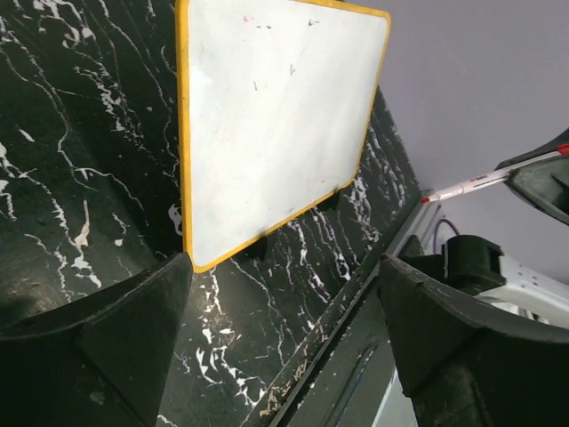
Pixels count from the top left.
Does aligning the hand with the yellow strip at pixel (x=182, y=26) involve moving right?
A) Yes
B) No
B)
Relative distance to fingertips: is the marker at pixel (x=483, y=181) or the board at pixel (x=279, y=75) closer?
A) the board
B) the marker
A)
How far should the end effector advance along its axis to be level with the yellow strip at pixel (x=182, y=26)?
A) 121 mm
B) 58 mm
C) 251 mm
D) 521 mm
A)
